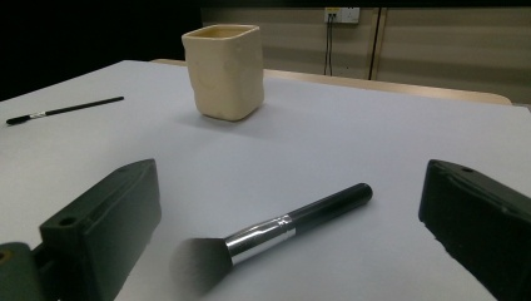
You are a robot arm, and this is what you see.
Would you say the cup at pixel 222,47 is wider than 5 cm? yes
